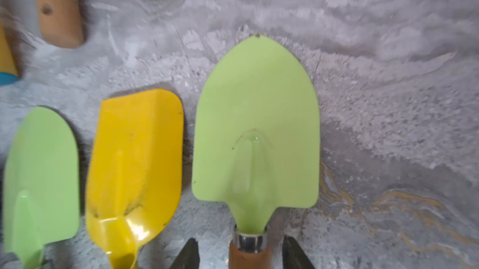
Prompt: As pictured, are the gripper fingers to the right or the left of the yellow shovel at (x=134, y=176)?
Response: right

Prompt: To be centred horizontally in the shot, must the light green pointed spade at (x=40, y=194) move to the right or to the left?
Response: right

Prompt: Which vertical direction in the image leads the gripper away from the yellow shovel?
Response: down

